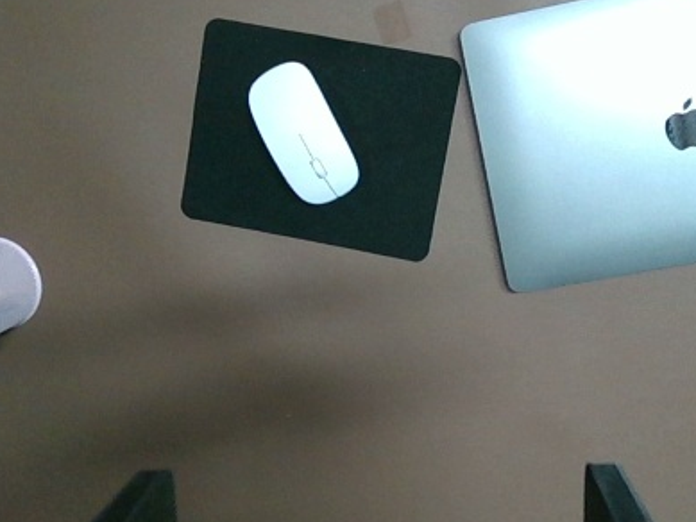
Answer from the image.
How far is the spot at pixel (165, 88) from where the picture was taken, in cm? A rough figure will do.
Around 57 cm

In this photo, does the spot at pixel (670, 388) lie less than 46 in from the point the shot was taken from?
Yes

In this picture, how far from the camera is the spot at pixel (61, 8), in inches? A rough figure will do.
Around 23 in

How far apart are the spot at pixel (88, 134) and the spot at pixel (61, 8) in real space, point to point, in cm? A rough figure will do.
Around 10 cm

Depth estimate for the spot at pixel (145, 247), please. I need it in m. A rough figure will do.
Around 0.60 m

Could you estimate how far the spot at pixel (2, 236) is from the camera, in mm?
Around 623 mm

